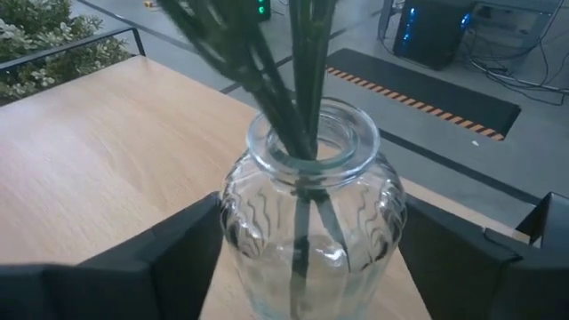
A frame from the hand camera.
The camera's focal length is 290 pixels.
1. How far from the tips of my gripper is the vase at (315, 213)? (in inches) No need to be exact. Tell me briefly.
Measured at the fingertips, my distance to the vase at (315, 213) is 1 inch.
